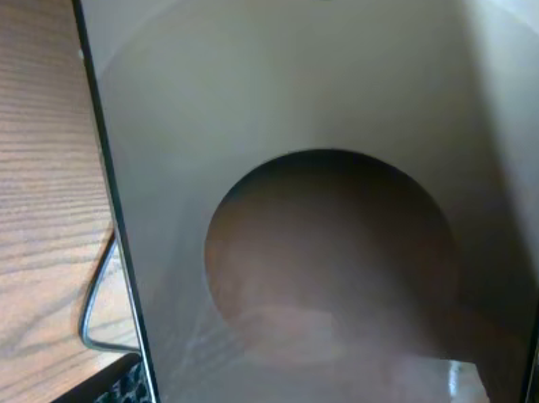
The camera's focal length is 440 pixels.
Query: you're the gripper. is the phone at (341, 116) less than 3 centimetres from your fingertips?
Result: Nope.
